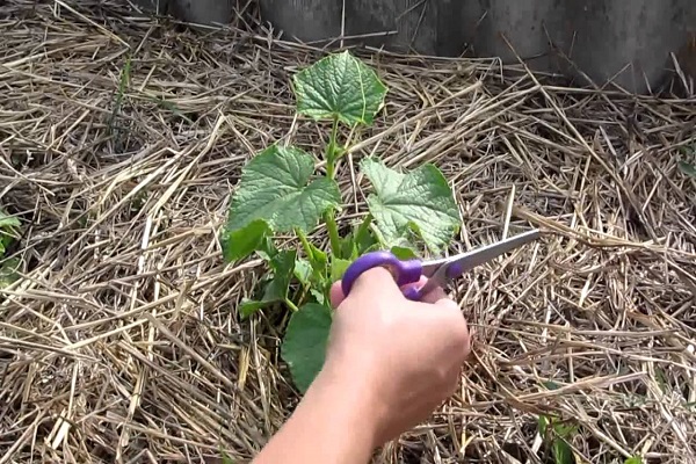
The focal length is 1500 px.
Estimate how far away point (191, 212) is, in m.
1.452
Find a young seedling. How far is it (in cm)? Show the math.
Pixel: (320, 202)
Edges: (295, 383), (369, 67)
Apparent span = sqrt((369 - 295)^2 + (383 - 67)^2) = 325 px
True span: about 27.3 cm
Depth = focal length * true span / apparent span = 1500 * 27.3 / 325 = 126.0 cm
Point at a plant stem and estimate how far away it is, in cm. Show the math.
Pixel: (332, 150)
Edges: (328, 178), (335, 117)
Apparent span = sqrt((335 - 328)^2 + (178 - 117)^2) = 61 px
True span: about 5.1 cm
Depth = focal length * true span / apparent span = 1500 * 5.1 / 61 = 125.4 cm
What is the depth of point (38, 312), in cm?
134.9
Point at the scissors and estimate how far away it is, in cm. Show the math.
Pixel: (432, 266)
Edges: (341, 282), (538, 236)
Apparent span = sqrt((538 - 341)^2 + (282 - 236)^2) = 202 px
True span: about 16.1 cm
Depth = focal length * true span / apparent span = 1500 * 16.1 / 202 = 119.6 cm
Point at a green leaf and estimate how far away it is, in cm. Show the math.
Pixel: (282, 191)
Edges: (232, 198), (336, 185)
Apparent span = sqrt((336 - 232)^2 + (198 - 185)^2) = 105 px
True span: about 8.7 cm
Depth = focal length * true span / apparent span = 1500 * 8.7 / 105 = 124.3 cm
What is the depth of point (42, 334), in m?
1.317
